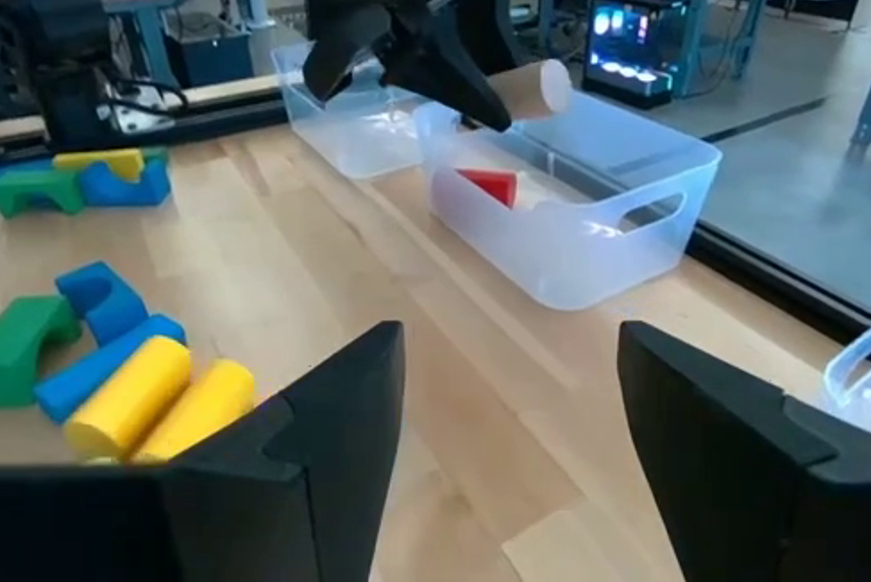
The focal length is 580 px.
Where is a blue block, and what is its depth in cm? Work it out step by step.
Pixel: (106, 301)
Opposite edges: (79, 315), (123, 282)
Apparent span = √((123 - 79)² + (315 - 282)²) = 55 px
Actual span ≈ 3.5 cm
Depth = focal length · actual span / apparent span = 580 · 3.5 / 55 = 36.9 cm
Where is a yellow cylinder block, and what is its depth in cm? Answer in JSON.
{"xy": [135, 396], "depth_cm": 27.7}
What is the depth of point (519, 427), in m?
0.296
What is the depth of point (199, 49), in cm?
221.9
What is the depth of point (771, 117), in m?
3.133
